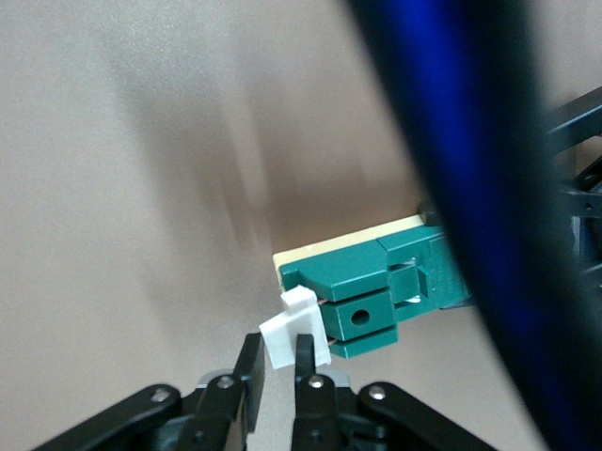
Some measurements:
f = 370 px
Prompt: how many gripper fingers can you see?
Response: there are two gripper fingers.

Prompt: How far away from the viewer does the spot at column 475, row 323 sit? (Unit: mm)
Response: 235 millimetres.

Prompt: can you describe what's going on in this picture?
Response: a black two-fingered gripper reaches in from the bottom, with a small white piece at its fingertips right beside a teal block-like fixture. the fixture has a pale yellowish layer along one edge and sits over a plain greyish-beige surface. a thick dark tube with a blue sheen cuts across the right side, and there are some black parts at the far right edge.

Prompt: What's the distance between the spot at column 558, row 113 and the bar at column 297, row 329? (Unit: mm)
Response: It's about 177 millimetres.

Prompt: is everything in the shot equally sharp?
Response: no, the dark blue-tinted tube close to the camera is blurry, while the gripper and teal part look clearer.

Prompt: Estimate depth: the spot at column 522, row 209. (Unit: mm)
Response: About 193 millimetres from the camera.

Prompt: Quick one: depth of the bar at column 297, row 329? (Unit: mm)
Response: About 157 millimetres from the camera.

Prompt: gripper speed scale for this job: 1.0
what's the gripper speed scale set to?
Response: the gripper speed scale is set to 1.0.

